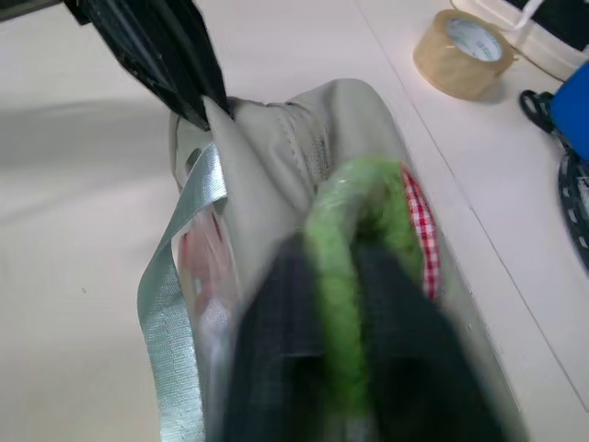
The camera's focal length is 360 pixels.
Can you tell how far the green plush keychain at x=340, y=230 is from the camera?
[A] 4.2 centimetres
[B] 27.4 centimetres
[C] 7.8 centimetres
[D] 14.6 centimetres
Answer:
C
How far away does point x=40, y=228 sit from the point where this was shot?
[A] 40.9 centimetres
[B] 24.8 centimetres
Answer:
B
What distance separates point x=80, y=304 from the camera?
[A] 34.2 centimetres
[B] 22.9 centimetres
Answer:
B
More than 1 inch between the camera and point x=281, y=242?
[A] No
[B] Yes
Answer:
B
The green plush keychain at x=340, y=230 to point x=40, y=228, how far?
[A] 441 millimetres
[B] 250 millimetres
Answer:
B
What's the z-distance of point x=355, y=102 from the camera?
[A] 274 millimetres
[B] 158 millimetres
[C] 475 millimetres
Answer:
B
